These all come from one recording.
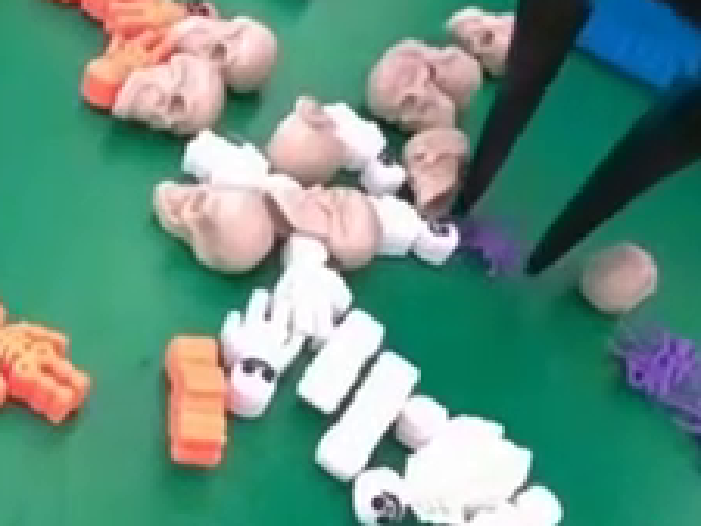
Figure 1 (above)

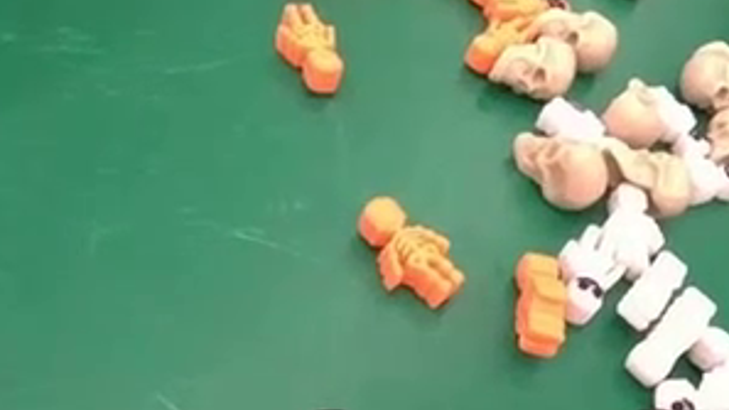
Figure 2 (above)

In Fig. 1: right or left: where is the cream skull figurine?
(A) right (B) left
(B) left
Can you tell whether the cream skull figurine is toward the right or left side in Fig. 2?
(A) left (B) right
(B) right
